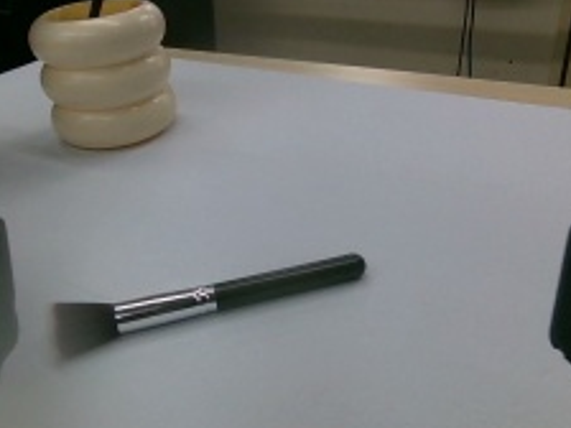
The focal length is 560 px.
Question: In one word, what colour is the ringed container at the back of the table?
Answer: Cream

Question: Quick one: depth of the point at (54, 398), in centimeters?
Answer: 21.4 cm.

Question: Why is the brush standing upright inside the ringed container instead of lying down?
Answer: It isn't; the makeup brush is lying on the table.

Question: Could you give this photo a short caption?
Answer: Makeup brush lying on a pale table

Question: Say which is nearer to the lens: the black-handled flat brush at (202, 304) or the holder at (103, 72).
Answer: The black-handled flat brush.

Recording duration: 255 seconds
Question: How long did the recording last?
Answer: The recording lasted 255 seconds.

